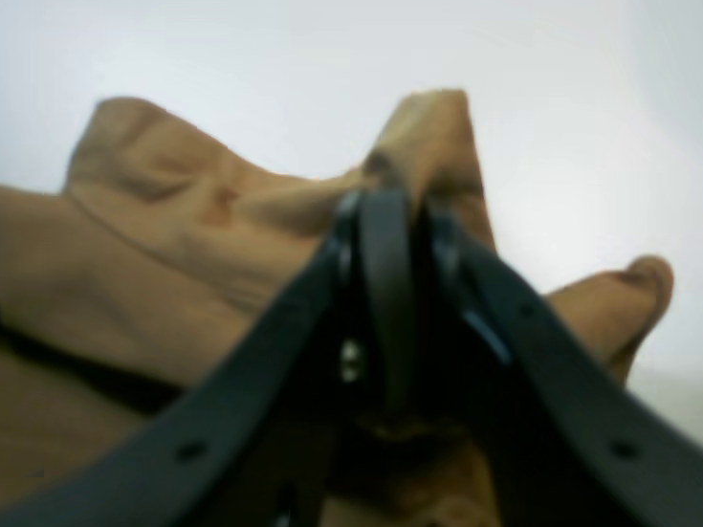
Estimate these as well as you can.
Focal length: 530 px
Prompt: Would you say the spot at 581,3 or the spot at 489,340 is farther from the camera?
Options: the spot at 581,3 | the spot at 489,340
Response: the spot at 581,3

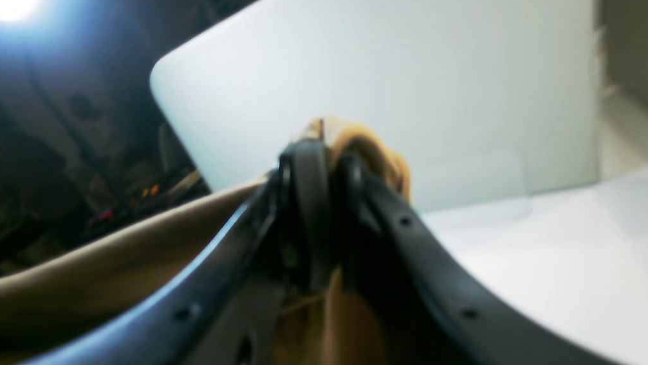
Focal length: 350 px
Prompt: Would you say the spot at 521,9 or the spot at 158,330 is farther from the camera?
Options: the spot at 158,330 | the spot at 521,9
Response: the spot at 521,9

